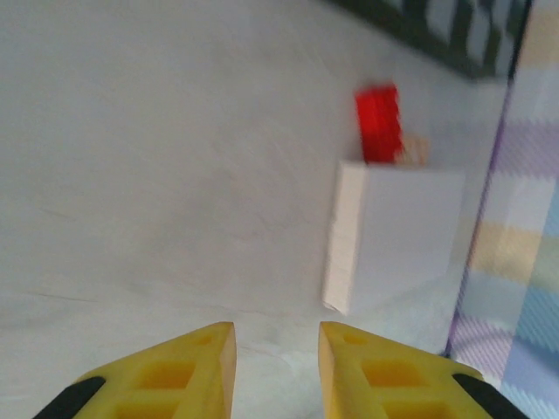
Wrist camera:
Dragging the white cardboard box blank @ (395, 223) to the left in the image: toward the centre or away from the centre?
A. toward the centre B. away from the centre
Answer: A. toward the centre
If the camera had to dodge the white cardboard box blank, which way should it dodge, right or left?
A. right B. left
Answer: B. left
